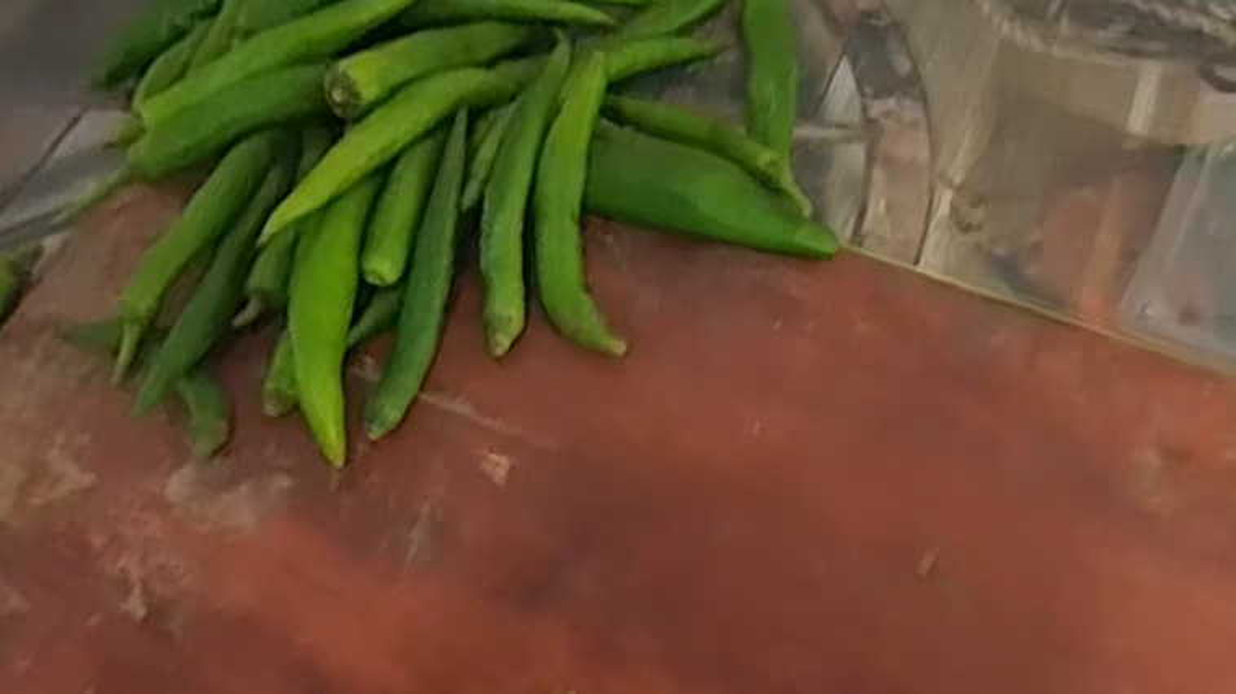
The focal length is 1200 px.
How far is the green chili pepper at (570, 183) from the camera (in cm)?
47.3
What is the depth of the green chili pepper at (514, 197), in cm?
48.2
